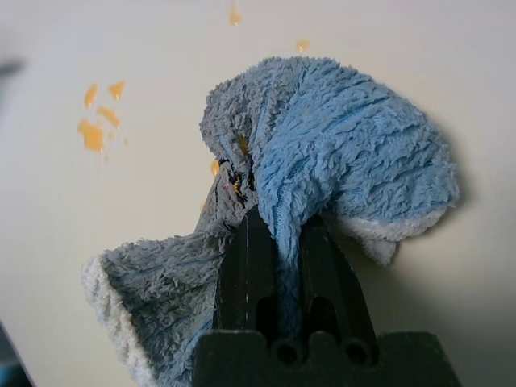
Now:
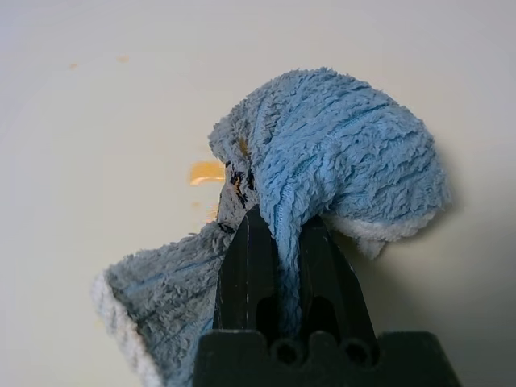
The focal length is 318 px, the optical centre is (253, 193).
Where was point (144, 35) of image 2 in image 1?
out of view
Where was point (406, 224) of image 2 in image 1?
moved
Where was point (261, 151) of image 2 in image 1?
moved
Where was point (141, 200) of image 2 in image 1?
[147, 24]
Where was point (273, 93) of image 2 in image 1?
moved
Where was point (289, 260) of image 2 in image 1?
moved
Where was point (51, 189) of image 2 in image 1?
[85, 43]
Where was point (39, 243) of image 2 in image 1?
[81, 79]
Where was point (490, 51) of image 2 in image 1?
out of view
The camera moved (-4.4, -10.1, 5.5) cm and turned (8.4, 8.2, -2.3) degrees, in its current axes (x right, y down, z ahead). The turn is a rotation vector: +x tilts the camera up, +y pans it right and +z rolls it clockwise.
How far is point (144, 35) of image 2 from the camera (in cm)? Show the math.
Match in image 1: out of view, so can't triangulate
Depth ≈ 26.3 cm
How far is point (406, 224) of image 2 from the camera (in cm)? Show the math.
Match in image 1: it moved, so can't triangulate
Depth ≈ 11.8 cm
